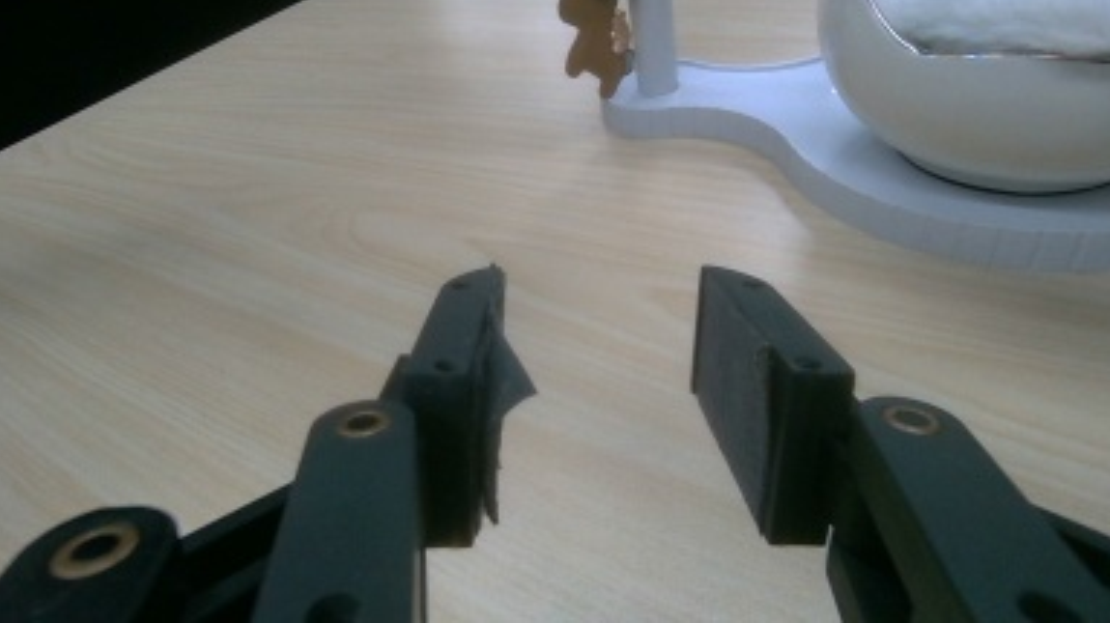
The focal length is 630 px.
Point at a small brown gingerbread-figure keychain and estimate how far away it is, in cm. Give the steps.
Pixel: (598, 56)
Edge pixels: (560, 15), (624, 11)
Span in pixels = sqrt((624 - 560)^2 + (15 - 11)^2) = 64 px
Real span: about 3.0 cm
Depth = focal length * real span / span in pixels = 630 * 3.0 / 64 = 29.5 cm
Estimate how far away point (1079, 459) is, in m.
0.15
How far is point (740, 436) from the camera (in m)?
0.09
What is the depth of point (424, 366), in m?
0.07
